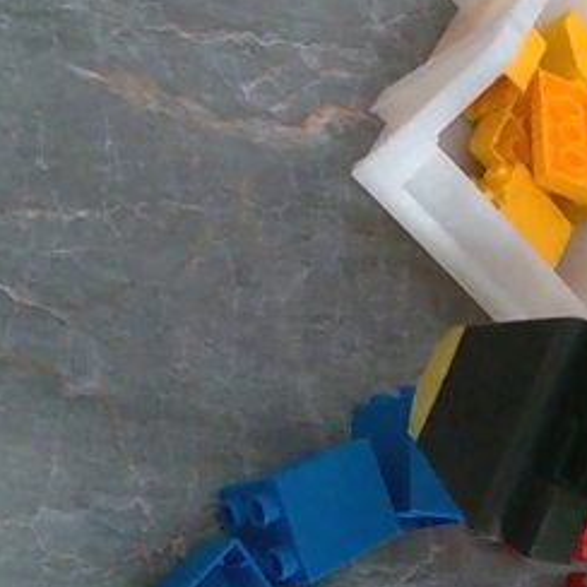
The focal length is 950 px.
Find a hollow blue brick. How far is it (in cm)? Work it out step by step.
Location: (306, 518)
Opposite edges: (247, 544), (386, 490)
Apparent span = sqrt((386 - 247)^2 + (544 - 490)^2) = 149 px
Actual span: about 4.5 cm
Distance from the camera = focal length * actual span / apparent span = 950 * 4.5 / 149 = 28.7 cm
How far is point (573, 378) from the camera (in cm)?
23.6
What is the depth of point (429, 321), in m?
0.37
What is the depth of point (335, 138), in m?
0.37
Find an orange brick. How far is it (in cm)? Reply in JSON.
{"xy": [561, 109], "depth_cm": 41.1}
